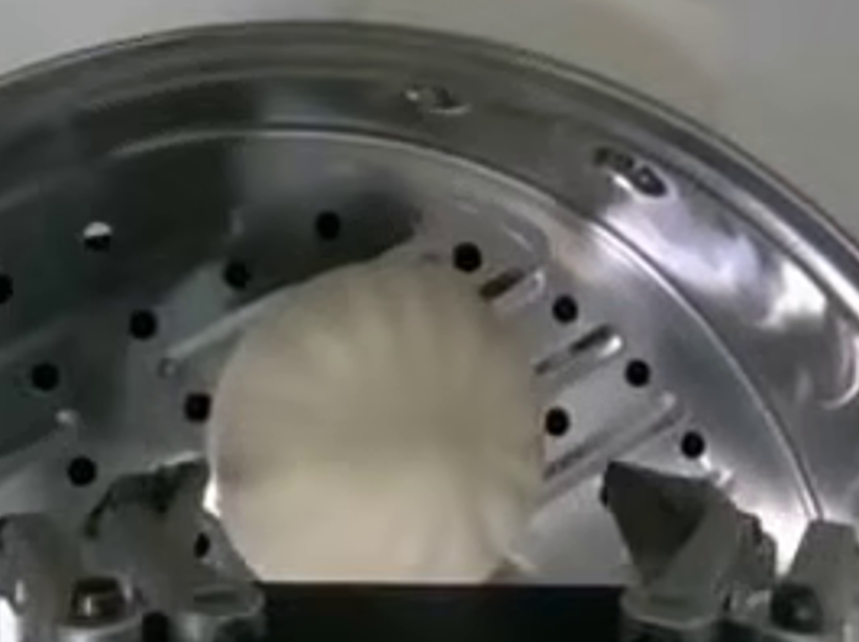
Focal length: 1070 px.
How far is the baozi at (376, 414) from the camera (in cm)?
23.0
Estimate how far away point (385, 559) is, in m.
0.221
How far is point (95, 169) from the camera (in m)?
0.248
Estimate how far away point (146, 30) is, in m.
0.419
